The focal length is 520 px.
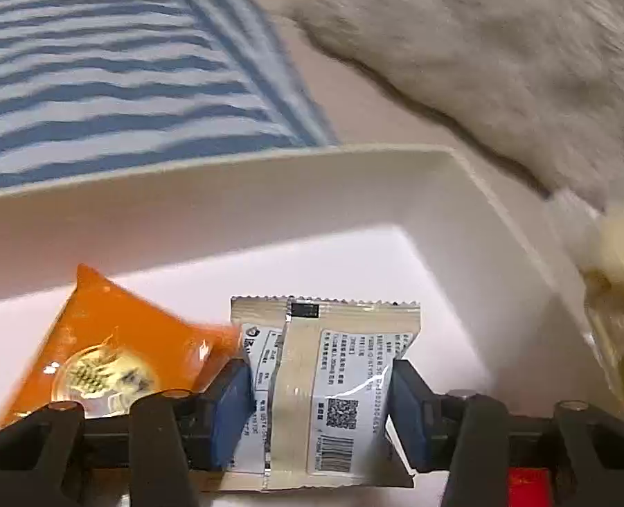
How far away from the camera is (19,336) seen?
0.158 meters

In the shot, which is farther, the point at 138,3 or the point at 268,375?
the point at 138,3

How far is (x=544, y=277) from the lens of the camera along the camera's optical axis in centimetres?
19.8

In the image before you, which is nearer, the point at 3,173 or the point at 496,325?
the point at 3,173

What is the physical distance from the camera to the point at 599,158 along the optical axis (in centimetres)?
32.8

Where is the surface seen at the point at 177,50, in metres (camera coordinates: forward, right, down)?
(0.270, -0.076, -0.114)

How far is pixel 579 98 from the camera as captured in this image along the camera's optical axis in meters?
0.309

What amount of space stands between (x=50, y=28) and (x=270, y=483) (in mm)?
264

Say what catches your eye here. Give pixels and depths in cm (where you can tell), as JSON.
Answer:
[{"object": "red wrapper", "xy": [529, 488]}, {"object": "white box", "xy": [155, 204], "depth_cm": 17.2}, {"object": "striped blanket", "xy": [10, 79], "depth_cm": 21.4}, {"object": "beige packet", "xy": [328, 384], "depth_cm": 13.9}, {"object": "orange packet", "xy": [107, 357], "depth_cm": 13.7}]

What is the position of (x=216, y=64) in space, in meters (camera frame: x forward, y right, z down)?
(0.275, -0.054, -0.106)

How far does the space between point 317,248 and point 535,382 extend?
113 mm

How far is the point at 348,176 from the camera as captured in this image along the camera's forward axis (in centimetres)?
21.2

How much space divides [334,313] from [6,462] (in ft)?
0.317

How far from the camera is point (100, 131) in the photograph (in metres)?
0.214

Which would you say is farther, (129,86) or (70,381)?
(129,86)

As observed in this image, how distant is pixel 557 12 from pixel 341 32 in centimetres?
15.3

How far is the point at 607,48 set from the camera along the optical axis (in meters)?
0.281

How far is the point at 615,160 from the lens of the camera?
0.328 metres
